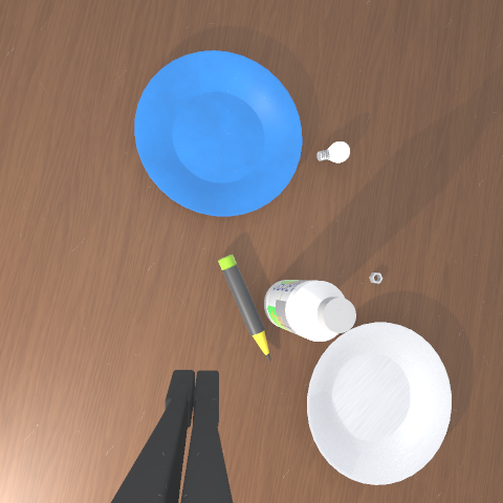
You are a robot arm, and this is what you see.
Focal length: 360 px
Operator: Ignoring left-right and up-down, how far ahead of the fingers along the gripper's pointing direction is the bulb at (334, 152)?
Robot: About 0.285m.
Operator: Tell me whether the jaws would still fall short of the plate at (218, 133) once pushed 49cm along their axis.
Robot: no
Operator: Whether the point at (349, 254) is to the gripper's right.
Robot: yes
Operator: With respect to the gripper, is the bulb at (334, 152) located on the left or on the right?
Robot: From what I can see, right.
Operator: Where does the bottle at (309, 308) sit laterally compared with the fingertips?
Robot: Just about 0.093m to the right.
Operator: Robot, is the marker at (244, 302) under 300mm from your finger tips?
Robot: yes
